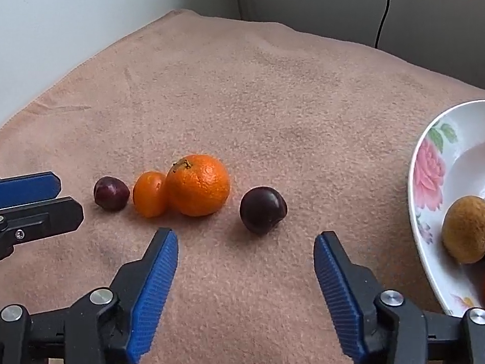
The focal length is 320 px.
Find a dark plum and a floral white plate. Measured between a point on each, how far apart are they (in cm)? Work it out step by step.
Dark plum: pixel (264, 208), depth ≈ 16.0 cm
Floral white plate: pixel (455, 155), depth ≈ 15.8 cm
Offset across the image ≈ 11.9 cm
Depth offset = 16.0 - 15.8 = 0.2 cm
Distance = √(offset across the image² + depth offset²) = √(11.9² + 0.2²) = 11.9 cm
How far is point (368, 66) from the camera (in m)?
0.257
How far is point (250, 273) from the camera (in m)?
0.155
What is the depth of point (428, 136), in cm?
15.6
